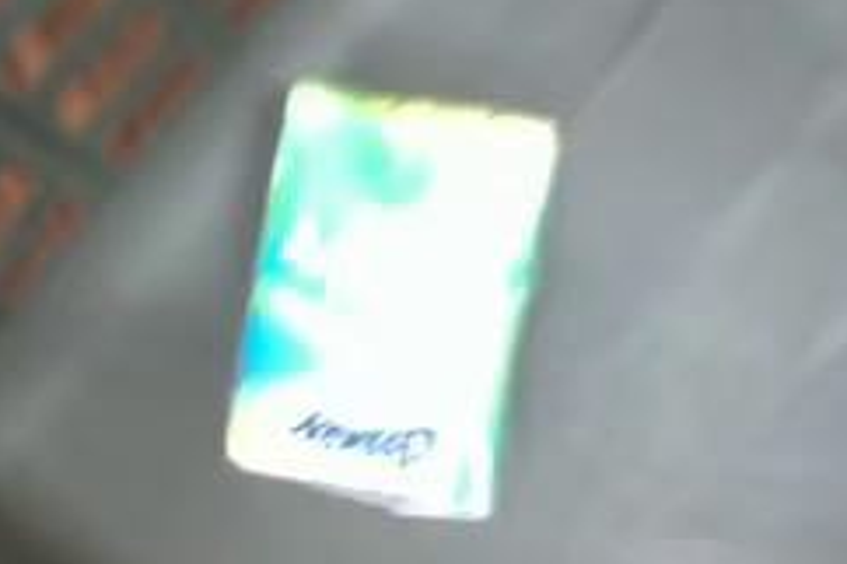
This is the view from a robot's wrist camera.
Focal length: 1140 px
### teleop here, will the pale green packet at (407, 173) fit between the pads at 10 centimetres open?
yes

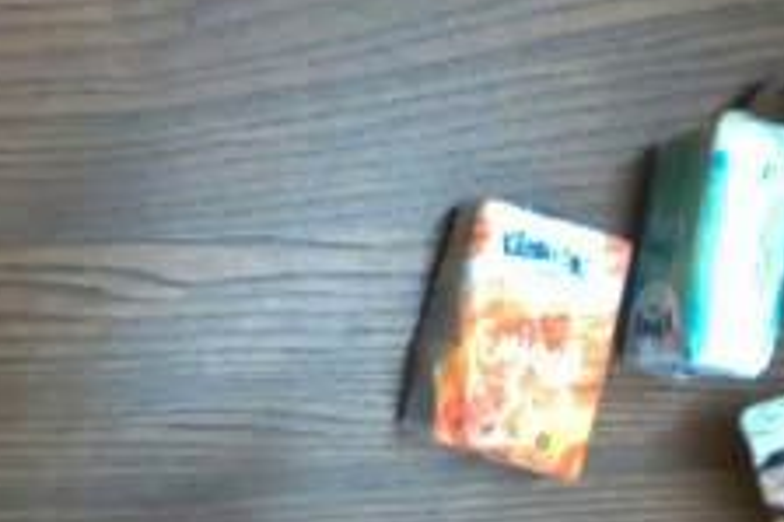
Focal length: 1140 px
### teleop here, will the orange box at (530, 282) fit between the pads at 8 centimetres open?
yes

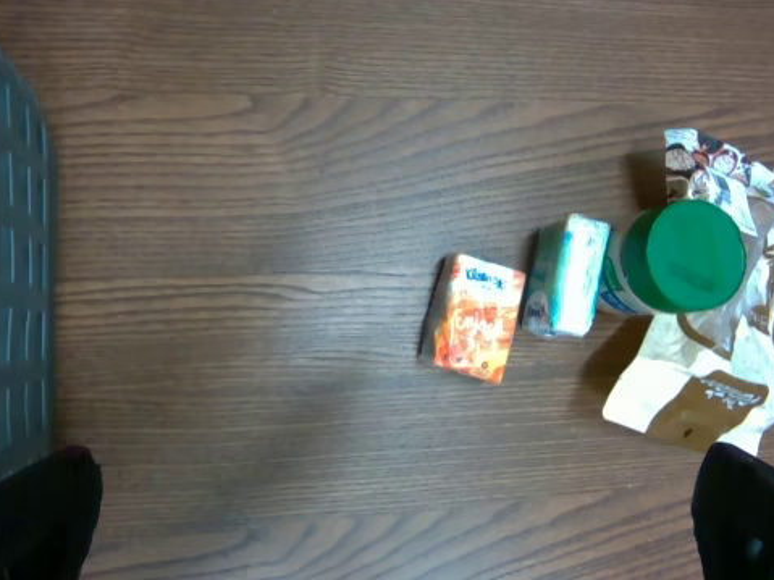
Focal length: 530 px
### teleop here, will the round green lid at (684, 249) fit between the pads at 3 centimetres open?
no

